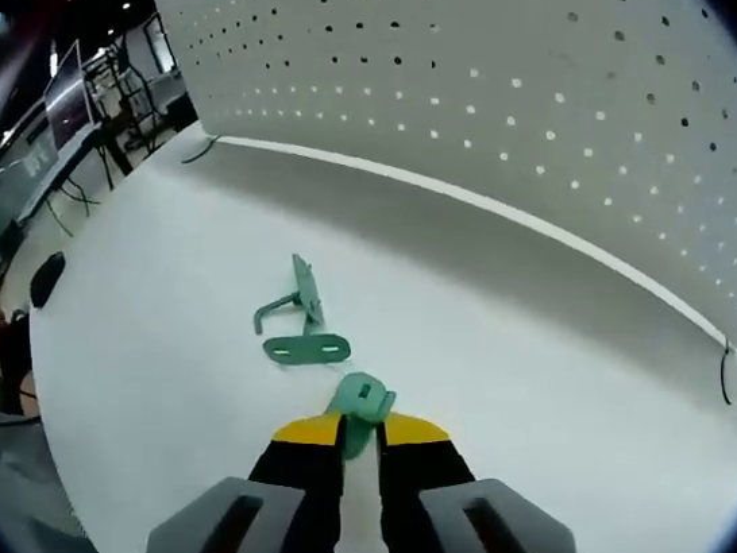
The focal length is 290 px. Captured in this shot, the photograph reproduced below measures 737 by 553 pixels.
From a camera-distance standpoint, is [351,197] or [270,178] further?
[270,178]

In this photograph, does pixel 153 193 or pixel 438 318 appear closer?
pixel 438 318

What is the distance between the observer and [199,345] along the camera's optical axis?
0.159 m

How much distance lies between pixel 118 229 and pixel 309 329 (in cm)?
32.2

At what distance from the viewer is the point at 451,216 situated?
7.79 inches

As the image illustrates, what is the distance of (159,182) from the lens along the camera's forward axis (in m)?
0.302

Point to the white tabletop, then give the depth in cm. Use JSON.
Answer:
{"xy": [141, 391], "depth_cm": 14.0}

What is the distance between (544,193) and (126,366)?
1.081 feet

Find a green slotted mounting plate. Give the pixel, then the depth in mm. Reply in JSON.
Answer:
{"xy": [307, 348], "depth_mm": 135}

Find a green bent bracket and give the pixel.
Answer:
(298, 294)

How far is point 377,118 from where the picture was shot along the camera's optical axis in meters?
0.192

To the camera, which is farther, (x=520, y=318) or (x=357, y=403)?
(x=520, y=318)

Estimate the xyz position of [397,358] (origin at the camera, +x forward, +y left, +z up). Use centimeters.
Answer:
(14.5, -1.5, -4.3)

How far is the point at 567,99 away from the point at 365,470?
0.219 metres

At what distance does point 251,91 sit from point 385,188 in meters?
0.177

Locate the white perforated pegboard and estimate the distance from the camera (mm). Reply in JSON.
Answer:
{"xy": [504, 95], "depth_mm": 127}

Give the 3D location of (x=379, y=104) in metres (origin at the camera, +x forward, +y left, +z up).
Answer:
(0.181, -0.009, 0.125)

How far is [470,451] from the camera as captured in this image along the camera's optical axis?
11.2 cm

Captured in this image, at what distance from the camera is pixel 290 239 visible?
0.202m

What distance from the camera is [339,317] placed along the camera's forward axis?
162 millimetres

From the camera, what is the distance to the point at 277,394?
0.453ft
